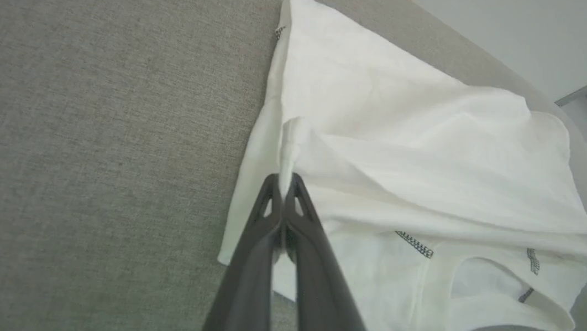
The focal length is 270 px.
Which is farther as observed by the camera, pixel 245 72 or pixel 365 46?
pixel 365 46

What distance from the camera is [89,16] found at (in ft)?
0.473

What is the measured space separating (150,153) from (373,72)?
7.31 inches

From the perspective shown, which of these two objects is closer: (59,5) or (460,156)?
(59,5)

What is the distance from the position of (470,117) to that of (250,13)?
0.725 ft

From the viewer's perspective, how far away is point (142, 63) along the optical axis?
149 mm

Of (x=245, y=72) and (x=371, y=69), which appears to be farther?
(x=371, y=69)

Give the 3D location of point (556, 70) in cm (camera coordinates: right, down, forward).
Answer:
(122.5, -44.5, 129.9)

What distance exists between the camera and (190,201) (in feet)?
0.441

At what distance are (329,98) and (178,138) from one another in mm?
111

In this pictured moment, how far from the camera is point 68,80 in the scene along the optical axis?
0.422ft

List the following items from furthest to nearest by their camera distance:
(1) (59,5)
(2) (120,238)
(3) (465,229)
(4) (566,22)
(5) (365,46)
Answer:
(4) (566,22) > (5) (365,46) > (3) (465,229) > (1) (59,5) > (2) (120,238)

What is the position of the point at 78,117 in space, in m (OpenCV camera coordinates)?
(-0.106, -0.024, 0.125)

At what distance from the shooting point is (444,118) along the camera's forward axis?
0.804 ft

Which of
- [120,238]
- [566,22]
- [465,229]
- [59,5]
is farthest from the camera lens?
[566,22]

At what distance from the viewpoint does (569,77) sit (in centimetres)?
133.3

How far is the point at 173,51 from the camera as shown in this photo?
0.529ft

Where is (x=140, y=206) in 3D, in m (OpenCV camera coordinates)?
(-0.073, 0.019, 0.124)

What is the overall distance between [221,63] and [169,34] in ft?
0.117

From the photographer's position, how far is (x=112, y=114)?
133mm

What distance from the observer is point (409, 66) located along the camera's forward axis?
256 mm

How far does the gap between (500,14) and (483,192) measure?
48.76 inches

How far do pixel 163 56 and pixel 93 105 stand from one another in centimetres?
5.0
